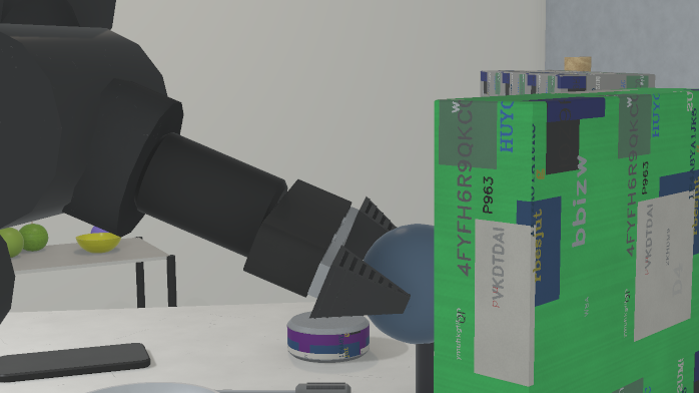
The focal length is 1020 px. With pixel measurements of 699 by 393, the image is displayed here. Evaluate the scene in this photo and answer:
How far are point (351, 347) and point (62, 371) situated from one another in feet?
0.921

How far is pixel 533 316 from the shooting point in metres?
0.442

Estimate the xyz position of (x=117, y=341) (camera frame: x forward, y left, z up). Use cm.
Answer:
(111.3, 25.1, -15.7)

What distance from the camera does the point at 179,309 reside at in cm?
125.2

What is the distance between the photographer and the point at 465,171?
1.497ft

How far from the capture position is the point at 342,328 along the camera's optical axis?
1024mm

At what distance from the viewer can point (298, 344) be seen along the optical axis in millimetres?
1031

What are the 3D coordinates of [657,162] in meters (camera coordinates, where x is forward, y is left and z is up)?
(0.513, -0.155, 0.017)

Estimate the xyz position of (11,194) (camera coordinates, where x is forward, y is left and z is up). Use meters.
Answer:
(0.521, 0.171, 0.001)

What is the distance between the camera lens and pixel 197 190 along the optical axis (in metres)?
0.551

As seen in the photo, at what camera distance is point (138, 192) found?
0.556m

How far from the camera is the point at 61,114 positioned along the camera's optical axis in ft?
1.670

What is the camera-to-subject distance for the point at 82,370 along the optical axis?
0.995 metres
